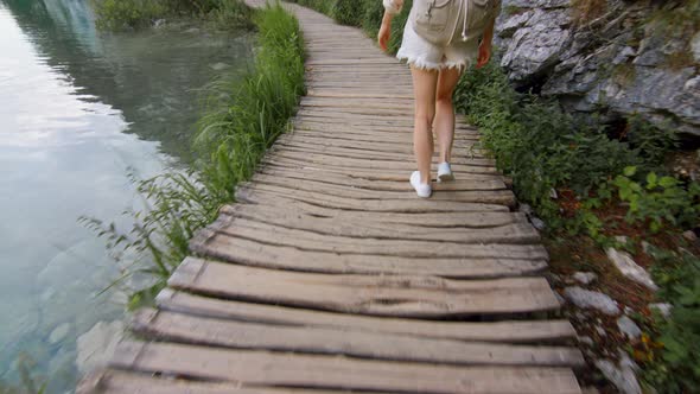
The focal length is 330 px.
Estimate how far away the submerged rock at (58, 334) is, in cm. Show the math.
Endpoints: (49, 342), (69, 323)
Physical span: about 22.1 cm
Span in pixels = sqrt((69 - 49)^2 + (342 - 323)^2) = 28 px
Distance from the camera = focal length * physical span / span in pixels = 330 * 22.1 / 28 = 260.5 cm
